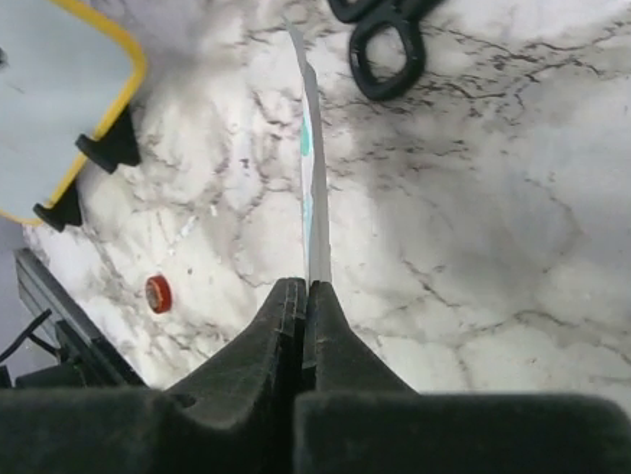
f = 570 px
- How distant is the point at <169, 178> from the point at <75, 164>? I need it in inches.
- 4.1 inches
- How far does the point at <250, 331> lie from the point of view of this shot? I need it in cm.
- 10.6 centimetres
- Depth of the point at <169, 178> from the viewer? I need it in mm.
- 355 millimetres
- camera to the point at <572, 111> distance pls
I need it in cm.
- 15.1 centimetres
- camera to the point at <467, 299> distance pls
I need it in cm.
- 19.1 centimetres
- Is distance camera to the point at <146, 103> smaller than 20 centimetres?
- nope
